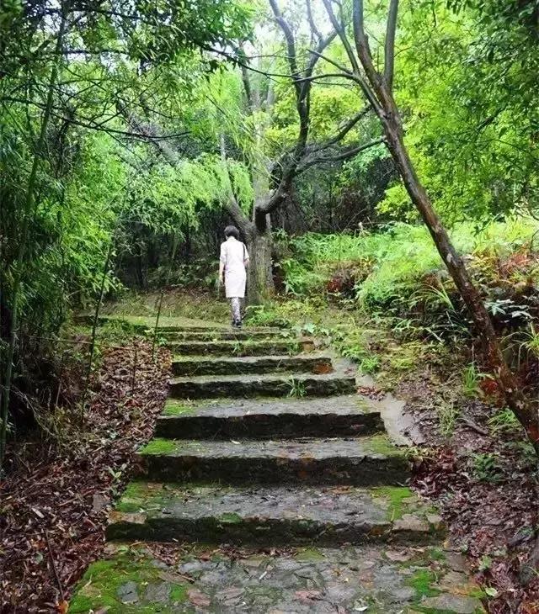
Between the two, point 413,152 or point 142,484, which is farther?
point 413,152

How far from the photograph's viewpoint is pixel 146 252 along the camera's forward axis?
11.7 m

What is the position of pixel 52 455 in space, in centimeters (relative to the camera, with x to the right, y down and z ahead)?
(-175, 120, 395)

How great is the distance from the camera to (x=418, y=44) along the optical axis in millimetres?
3781

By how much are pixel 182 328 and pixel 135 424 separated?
9.15ft

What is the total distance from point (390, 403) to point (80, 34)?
13.0 ft

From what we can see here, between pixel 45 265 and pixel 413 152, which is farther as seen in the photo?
pixel 413 152

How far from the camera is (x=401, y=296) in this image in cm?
652

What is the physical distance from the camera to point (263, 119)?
8.19 meters

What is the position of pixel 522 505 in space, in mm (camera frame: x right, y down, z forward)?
(1563, 1230, 3016)

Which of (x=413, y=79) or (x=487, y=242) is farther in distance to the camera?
(x=487, y=242)

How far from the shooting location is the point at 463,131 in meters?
3.55

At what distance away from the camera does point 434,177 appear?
4.21 meters

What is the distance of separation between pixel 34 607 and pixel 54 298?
2.27m

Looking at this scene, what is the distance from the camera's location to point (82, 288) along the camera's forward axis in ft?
16.0

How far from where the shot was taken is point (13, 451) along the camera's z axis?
3785 millimetres

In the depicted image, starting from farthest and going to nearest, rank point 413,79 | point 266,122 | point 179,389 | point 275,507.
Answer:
point 266,122 → point 179,389 → point 413,79 → point 275,507

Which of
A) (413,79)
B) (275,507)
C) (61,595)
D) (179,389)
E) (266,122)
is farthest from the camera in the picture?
(266,122)

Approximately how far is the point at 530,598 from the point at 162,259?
1070 cm

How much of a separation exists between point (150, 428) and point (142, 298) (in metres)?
7.02

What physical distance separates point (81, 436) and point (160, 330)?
9.86 feet

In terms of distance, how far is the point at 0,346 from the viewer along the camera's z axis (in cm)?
323

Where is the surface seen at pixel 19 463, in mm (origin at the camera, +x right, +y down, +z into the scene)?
(-1937, 1218, 3787)
